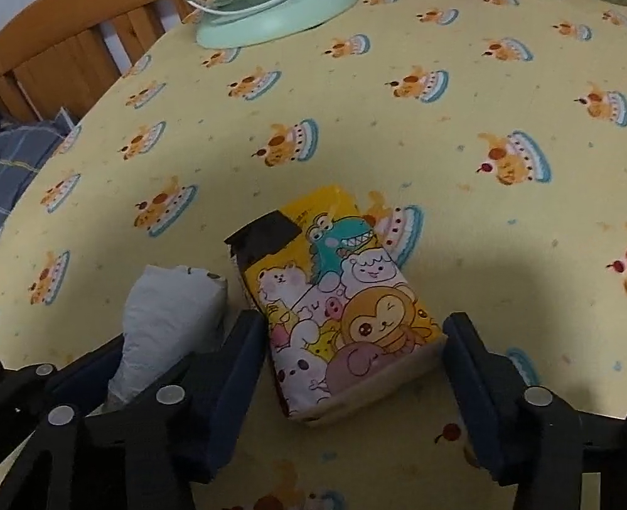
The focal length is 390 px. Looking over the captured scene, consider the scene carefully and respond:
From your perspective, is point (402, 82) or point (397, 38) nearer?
point (402, 82)

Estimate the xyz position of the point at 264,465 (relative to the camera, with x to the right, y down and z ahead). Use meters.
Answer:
(-0.017, 0.069, 0.114)

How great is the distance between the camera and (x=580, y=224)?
13.2 cm

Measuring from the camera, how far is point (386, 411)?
0.115m

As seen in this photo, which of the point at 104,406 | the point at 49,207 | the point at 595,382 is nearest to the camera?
the point at 595,382

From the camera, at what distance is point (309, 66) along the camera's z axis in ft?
0.821

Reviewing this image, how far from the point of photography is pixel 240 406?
0.089 m

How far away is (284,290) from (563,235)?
0.110 m

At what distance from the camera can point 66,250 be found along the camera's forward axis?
7.89 inches

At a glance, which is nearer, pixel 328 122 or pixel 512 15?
pixel 328 122

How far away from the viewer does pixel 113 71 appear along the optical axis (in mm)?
653

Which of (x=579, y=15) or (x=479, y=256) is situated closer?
(x=479, y=256)

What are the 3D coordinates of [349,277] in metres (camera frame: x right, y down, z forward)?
(0.011, 0.007, 0.118)

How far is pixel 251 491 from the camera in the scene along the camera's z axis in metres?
0.109

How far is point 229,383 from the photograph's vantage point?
0.086 m

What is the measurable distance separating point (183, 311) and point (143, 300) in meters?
0.017

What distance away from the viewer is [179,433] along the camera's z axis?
0.071 metres

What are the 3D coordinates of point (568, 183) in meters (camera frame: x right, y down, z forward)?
(0.114, -0.030, 0.144)

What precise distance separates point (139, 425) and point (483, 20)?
33.3 centimetres

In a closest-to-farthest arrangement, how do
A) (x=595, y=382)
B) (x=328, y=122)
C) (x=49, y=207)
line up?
(x=595, y=382) < (x=328, y=122) < (x=49, y=207)

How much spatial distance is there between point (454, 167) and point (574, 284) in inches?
3.03

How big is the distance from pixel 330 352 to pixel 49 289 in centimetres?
17.7

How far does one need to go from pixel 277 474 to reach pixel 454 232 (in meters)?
0.111
